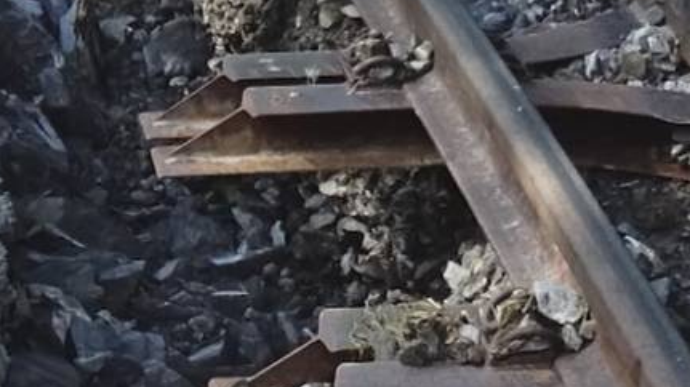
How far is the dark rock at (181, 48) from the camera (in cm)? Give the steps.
Endpoints: (142, 48), (211, 48)
True size ≈ 17.0 cm
Apparent size = 211 - 142 = 69 px
Focal length ≈ 2030 px
Depth = focal length · true size / apparent size = 2030 · 17.0 / 69 = 500.1 cm
